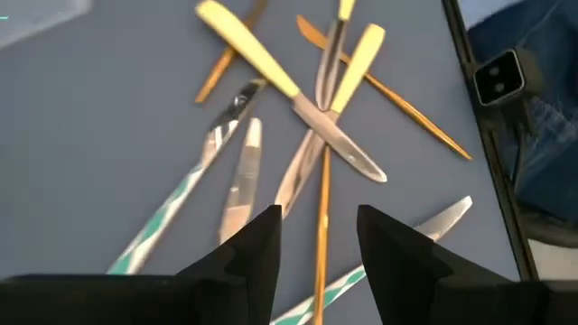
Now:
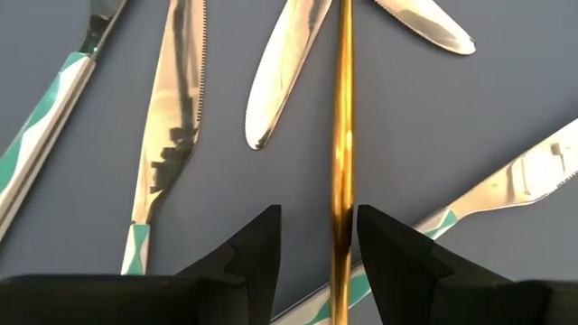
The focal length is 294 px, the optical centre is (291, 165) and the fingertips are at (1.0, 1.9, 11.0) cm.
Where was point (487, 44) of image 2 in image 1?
[393, 177]
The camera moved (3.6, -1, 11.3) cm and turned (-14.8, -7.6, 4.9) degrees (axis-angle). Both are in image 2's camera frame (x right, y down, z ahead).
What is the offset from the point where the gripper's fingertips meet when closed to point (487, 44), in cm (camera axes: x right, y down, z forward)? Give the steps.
Same point in image 1: (393, 177)
Lens distortion: small
Corrected for the turn = (393, 177) rotated by (14.8, 7.6, -4.9) degrees = (440, 87)
Shift in x = 440 - 487 = -47 px
Pixels from centre = 440 - 291 = 149 px
Depth = (focal length * move right - pixels from centre * move ahead) / shift = (294 * 3.6 - 149 * 11.3) / (-47) = (1058.4 - 1683.7) / (-47) = -625.3 / (-47) = 13.3 cm
Right of the camera = (x - centre x) * depth / focal length = (487 - 291) * 13.3 / 294 = 8.9 cm
Down from the camera = (y - centre y) * depth / focal length = (44 - 165) * 13.3 / 294 = -5.5 cm
From the fingertips = (right, down, depth) - fingertips = (8.9, -5.5, 13.3) - (1.0, 1.9, 11.0) = (7.9, -7.4, 2.3) cm
Between the fingers? no
